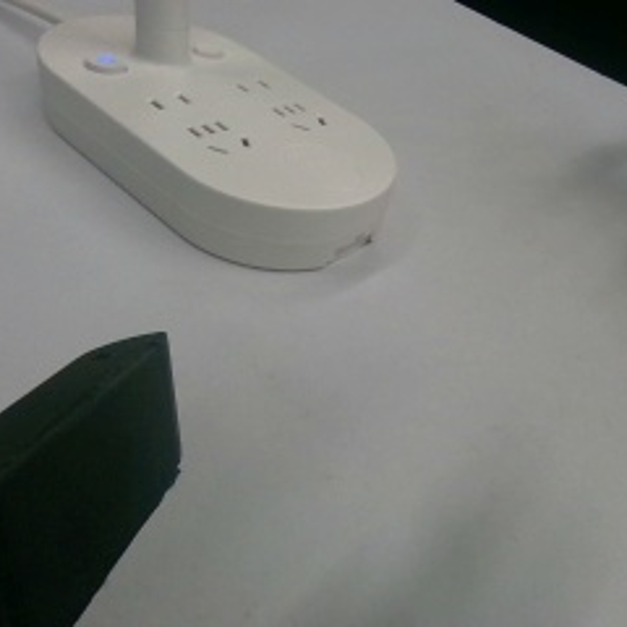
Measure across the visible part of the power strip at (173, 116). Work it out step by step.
Physical span ≈ 16.9 cm
Edge pixels: (46, 36), (370, 241)
Span in pixels = √((370 − 46)² + (241 − 36)²) = 383 px
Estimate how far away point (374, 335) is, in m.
0.211
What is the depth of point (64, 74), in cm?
22.7
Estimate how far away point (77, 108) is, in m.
0.226
